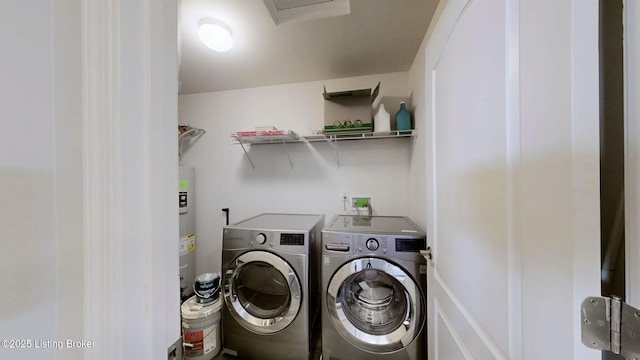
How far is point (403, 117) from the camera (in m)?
1.642
